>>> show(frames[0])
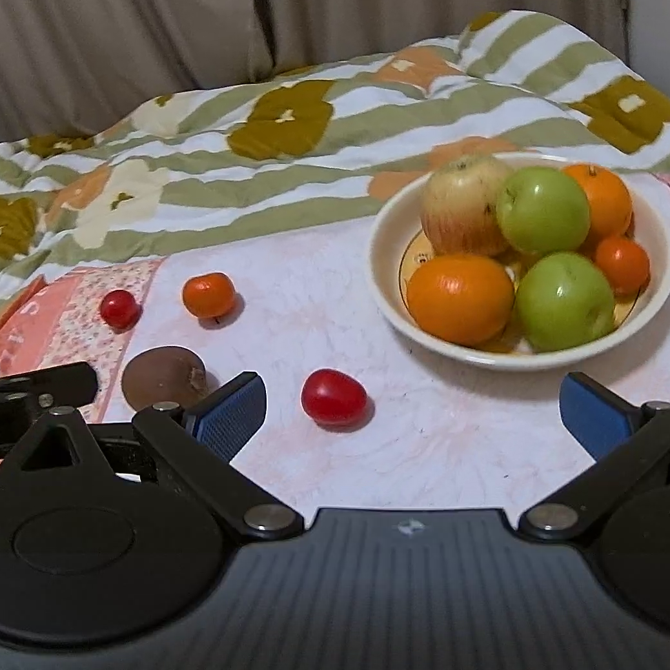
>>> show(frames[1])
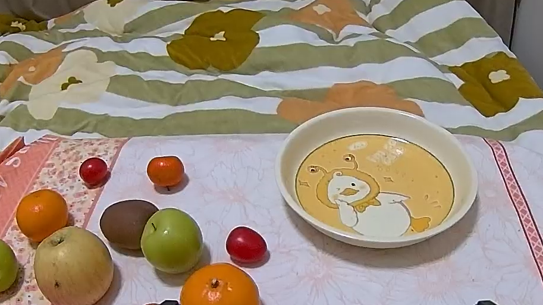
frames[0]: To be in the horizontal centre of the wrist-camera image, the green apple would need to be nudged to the left.
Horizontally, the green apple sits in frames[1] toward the left.
